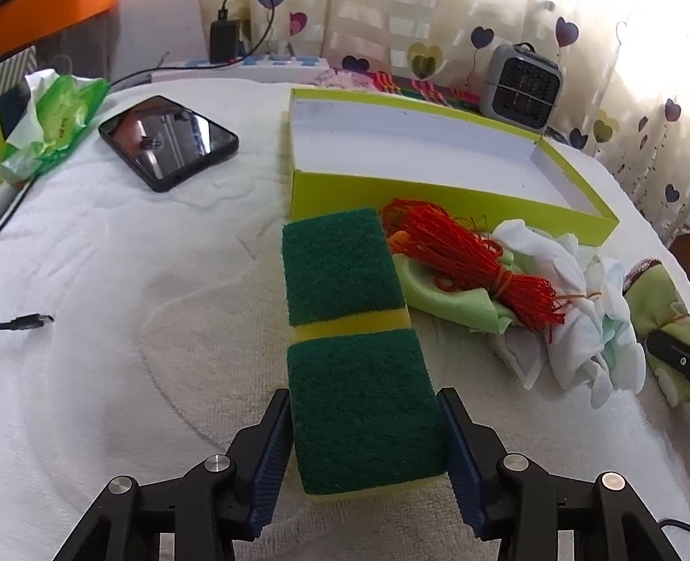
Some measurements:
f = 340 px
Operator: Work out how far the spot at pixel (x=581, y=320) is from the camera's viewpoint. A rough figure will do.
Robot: 145 mm
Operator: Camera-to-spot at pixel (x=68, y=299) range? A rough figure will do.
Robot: 141 mm
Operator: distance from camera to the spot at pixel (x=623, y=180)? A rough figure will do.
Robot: 651 mm
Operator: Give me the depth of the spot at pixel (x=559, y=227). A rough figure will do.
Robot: 224 mm
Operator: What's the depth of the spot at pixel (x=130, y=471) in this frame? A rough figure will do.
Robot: 98 mm
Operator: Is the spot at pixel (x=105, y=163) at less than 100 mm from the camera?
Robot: no
